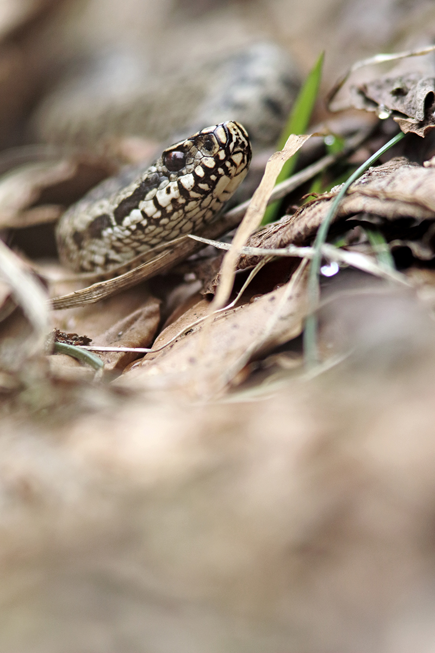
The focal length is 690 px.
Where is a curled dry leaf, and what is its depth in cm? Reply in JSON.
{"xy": [222, 342], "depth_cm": 12.6}
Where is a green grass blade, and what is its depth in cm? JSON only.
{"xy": [317, 257], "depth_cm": 12.3}
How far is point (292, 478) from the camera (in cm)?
9.6
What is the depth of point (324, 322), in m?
0.121
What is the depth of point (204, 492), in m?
0.097
